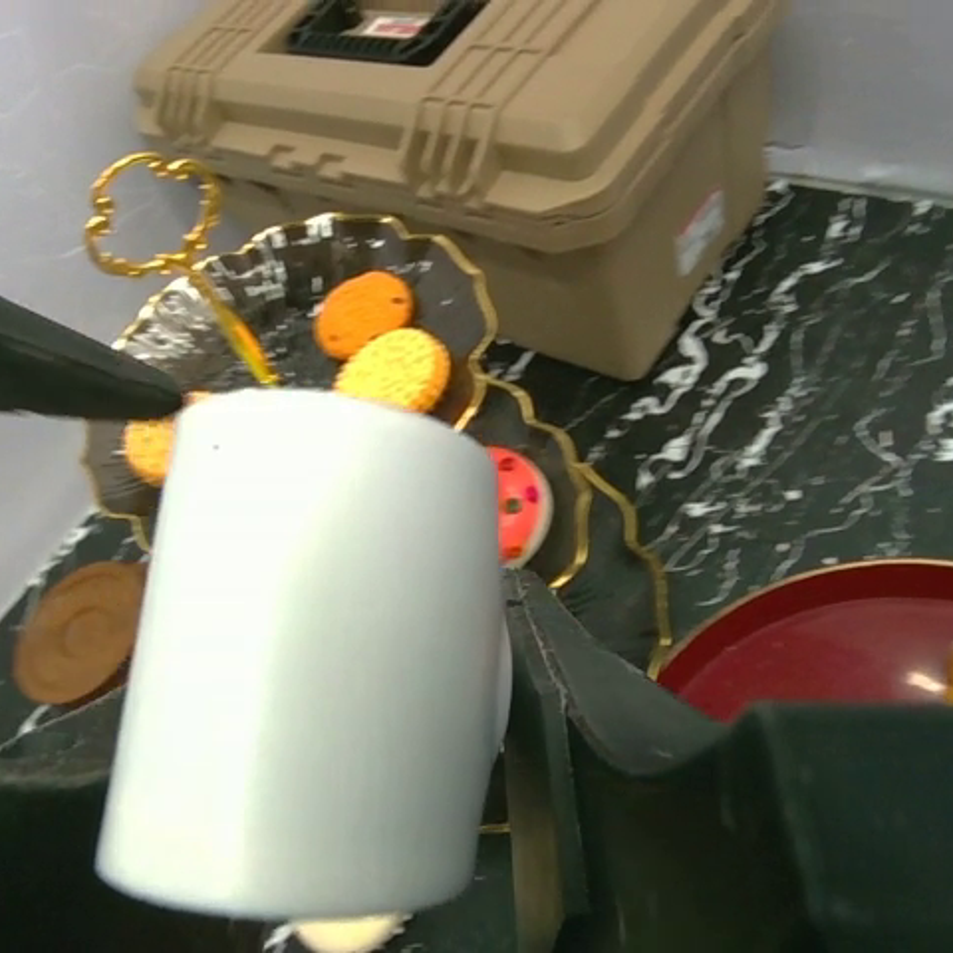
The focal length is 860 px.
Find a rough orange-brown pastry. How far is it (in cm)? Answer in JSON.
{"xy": [366, 306], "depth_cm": 35.8}
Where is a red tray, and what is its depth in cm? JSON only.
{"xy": [838, 636], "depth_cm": 45.8}
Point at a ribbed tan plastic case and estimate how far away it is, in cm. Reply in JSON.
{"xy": [558, 147], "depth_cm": 43.7}
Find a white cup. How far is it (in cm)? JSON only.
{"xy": [318, 666], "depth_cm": 7.5}
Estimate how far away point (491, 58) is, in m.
0.49
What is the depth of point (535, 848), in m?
0.09
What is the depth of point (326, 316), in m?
0.36
